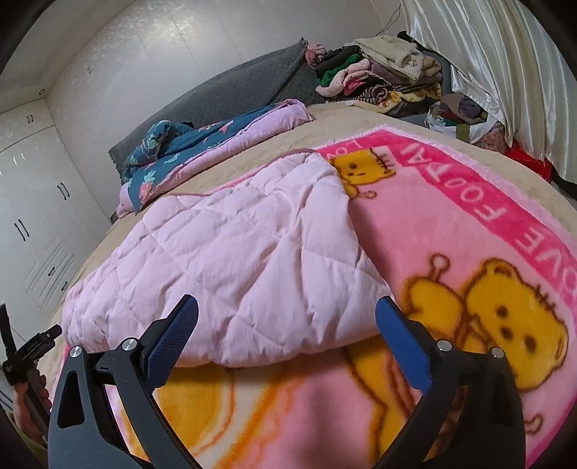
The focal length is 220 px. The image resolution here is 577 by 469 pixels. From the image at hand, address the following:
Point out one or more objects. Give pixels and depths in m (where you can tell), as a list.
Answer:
- bear blanket (469,231): 0.195 m
- shiny curtain (504,71)

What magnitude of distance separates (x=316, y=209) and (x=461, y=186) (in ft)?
0.840

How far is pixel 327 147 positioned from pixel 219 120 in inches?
58.40

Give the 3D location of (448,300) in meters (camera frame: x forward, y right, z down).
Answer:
(0.150, 0.141, 0.056)

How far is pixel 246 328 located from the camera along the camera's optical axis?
5.84 inches

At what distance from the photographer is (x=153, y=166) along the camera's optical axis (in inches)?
46.33

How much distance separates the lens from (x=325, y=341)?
13.9 cm

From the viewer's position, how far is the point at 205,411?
5.99 inches

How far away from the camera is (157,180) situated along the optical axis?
1113 millimetres

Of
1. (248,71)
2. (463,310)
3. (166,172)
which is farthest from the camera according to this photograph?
(248,71)

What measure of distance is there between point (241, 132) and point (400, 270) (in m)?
1.139

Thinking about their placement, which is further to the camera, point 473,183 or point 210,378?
point 473,183

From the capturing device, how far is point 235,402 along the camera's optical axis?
0.513ft

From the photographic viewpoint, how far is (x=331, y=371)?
156 mm

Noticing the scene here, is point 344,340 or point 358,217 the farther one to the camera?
point 358,217

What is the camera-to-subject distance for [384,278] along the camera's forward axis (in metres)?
0.201

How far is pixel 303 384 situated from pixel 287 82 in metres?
1.971

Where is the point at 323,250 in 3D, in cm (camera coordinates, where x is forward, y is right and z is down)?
(16.3, 2.7, 1.1)
